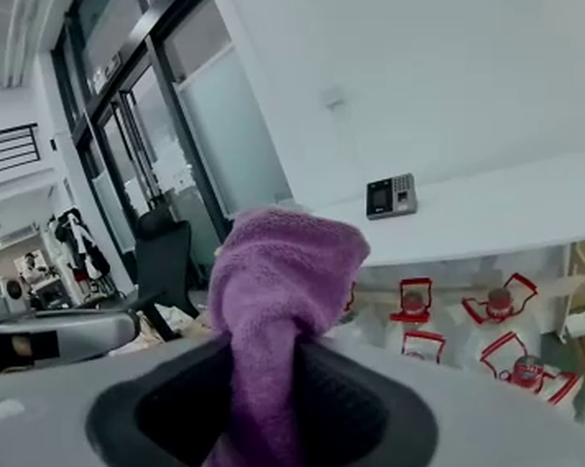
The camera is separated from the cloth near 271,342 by 94 millimetres.
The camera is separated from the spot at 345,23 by 897 millimetres.
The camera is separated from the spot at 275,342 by 94 millimetres.
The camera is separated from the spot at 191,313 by 1195 millimetres.
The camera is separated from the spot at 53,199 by 3750 millimetres.
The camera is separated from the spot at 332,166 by 1211 millimetres.
